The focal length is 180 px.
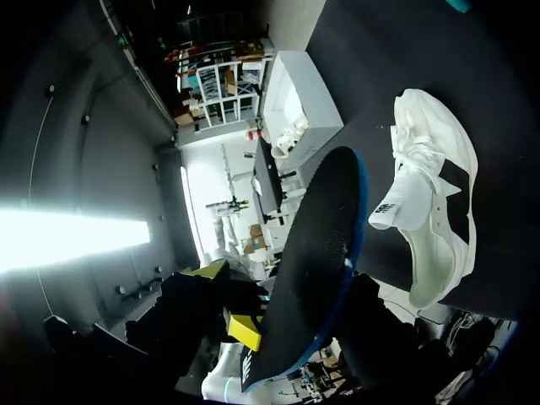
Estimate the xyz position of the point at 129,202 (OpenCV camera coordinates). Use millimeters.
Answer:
(-2691, 60, 2608)

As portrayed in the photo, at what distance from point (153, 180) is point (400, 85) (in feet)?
15.451

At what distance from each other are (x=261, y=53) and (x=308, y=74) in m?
2.987

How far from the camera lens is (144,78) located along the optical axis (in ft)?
7.802

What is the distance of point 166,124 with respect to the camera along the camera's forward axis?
4013 millimetres

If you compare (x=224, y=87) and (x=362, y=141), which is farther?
(x=224, y=87)

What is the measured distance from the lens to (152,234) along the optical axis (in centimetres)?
324.2

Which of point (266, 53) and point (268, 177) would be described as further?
point (266, 53)

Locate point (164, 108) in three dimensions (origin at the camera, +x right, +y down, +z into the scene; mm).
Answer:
(-2748, -2322, 3548)

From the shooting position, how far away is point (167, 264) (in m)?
3.534

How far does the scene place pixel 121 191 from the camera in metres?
2.390

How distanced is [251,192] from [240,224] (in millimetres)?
842

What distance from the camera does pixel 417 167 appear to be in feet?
0.466

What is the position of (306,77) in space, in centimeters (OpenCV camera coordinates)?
(9.5, -32.6, 39.2)

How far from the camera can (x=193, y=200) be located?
454.5cm

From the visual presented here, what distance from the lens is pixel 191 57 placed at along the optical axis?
2.286 m

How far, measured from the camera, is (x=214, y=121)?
4.661m

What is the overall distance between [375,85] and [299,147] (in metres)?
0.288

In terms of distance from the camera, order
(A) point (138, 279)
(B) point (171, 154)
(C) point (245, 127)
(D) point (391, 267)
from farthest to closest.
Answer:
(C) point (245, 127) > (B) point (171, 154) > (A) point (138, 279) > (D) point (391, 267)

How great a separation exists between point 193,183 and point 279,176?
3593mm

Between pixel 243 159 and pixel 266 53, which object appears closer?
pixel 266 53

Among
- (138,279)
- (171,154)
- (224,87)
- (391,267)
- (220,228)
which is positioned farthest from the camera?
(171,154)

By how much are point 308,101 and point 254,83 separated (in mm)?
4045
